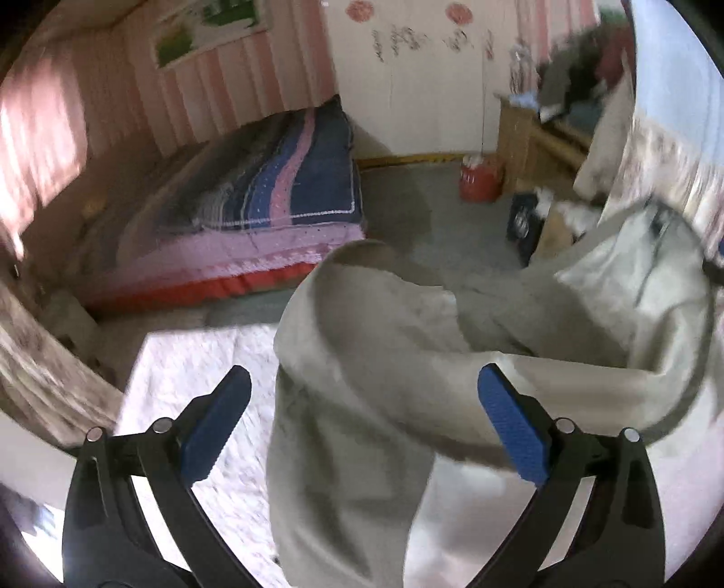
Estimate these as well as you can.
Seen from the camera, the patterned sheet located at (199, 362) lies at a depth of 29 centimetres.
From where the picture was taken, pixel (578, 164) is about 89 centimetres away.
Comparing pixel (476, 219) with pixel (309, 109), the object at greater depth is pixel (309, 109).
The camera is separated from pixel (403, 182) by 200 centimetres.
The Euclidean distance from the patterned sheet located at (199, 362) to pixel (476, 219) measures 168 centimetres.
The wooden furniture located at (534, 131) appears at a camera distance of 113 centimetres.
